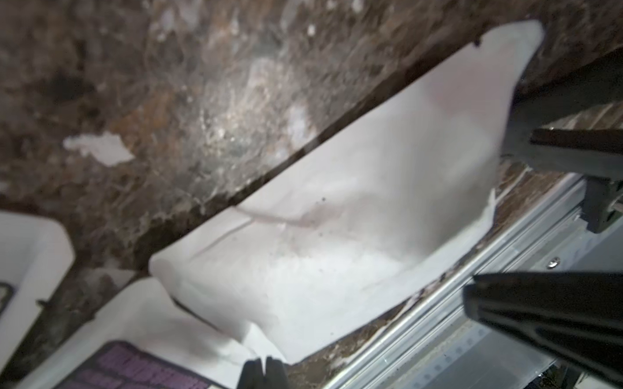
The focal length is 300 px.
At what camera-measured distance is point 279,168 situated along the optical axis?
0.082 meters

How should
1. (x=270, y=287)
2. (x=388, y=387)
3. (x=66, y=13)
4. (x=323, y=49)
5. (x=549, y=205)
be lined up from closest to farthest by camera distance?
(x=66, y=13), (x=323, y=49), (x=270, y=287), (x=549, y=205), (x=388, y=387)

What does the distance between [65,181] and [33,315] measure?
31mm

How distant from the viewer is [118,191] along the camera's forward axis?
0.202ft

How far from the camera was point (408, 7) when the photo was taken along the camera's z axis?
0.078 meters

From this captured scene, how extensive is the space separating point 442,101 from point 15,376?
148 millimetres

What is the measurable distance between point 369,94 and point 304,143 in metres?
0.022

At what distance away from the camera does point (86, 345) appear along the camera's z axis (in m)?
0.067

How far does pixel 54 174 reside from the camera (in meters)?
0.053

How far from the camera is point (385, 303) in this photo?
14.2cm

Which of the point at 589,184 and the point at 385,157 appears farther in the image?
the point at 589,184

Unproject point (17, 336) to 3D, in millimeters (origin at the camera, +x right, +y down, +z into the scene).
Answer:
(-68, 31, 57)

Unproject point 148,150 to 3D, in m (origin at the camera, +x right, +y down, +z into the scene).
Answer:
(-0.036, -0.009, 0.061)

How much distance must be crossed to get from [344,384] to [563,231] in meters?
0.171

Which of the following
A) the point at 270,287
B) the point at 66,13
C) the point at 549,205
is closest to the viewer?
the point at 66,13

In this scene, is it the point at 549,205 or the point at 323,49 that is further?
the point at 549,205

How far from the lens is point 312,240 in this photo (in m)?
0.096

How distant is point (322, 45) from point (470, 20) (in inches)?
1.81

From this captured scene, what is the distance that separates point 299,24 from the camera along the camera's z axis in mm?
66

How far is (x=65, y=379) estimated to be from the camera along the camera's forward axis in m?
0.065

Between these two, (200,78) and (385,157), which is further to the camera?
(385,157)

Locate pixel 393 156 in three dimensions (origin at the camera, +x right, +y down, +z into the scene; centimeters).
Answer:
(2.5, -1.1, 10.1)

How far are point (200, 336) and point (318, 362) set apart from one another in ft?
0.295
